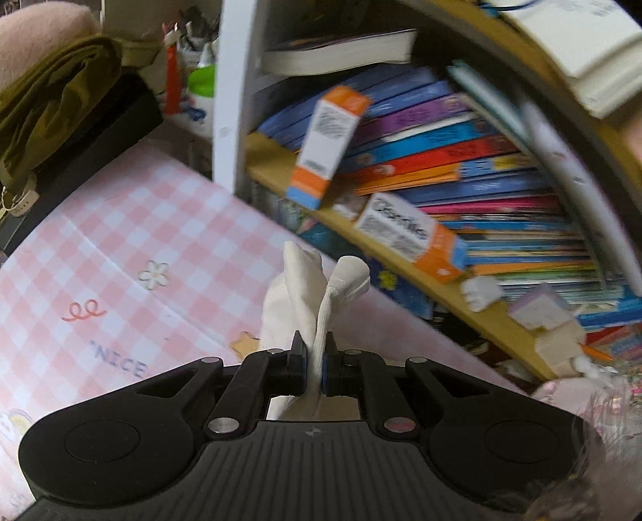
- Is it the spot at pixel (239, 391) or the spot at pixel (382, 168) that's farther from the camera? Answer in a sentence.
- As for the spot at pixel (239, 391) and the spot at pixel (382, 168), the farther away is the spot at pixel (382, 168).
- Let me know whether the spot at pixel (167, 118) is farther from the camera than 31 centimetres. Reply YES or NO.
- YES
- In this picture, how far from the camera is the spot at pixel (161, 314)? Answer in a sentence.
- Seen from the camera, the spot at pixel (161, 314) lies at a depth of 29.7 centimetres.
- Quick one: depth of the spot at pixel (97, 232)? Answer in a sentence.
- The spot at pixel (97, 232) appears at a camera distance of 31.8 centimetres.
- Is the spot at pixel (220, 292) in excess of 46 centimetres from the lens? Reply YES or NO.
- NO
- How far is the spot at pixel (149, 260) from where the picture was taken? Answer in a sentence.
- From the lens, the spot at pixel (149, 260) is about 32.2 centimetres away.
